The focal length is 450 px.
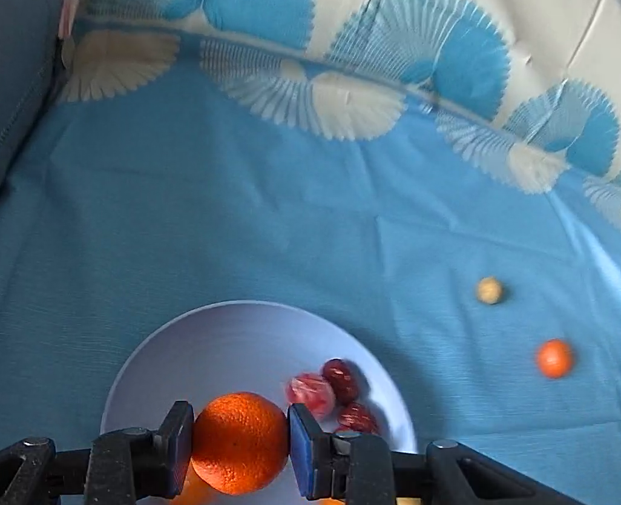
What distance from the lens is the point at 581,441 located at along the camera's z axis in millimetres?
353

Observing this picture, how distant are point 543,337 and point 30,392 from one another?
455 mm

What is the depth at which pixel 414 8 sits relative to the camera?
1.645ft

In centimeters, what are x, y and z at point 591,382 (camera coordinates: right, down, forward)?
(31.0, 12.6, 40.4)

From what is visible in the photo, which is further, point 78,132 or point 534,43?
point 534,43

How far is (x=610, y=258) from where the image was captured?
55.2 centimetres

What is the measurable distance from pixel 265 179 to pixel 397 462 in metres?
0.348

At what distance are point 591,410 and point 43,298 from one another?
1.660ft

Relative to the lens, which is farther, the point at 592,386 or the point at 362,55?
the point at 362,55

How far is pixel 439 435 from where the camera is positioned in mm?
311

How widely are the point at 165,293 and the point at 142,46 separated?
13.38 inches

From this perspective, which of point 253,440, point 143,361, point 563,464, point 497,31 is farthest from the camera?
point 497,31

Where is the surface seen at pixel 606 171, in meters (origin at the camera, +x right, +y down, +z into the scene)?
(0.553, -0.163, 0.698)

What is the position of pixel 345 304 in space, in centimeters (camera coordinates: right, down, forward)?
(2.8, 4.1, 35.9)

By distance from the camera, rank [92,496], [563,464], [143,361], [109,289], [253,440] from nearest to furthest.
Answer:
[92,496] → [253,440] → [143,361] → [109,289] → [563,464]

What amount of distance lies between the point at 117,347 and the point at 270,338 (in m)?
0.103

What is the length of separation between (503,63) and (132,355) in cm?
59.5

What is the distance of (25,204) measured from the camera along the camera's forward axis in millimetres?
313

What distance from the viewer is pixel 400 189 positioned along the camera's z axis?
476mm

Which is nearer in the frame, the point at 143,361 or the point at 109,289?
the point at 143,361

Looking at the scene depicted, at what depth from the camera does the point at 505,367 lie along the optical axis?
1.229 ft

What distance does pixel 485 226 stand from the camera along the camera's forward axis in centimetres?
49.0

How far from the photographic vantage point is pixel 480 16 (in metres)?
0.509
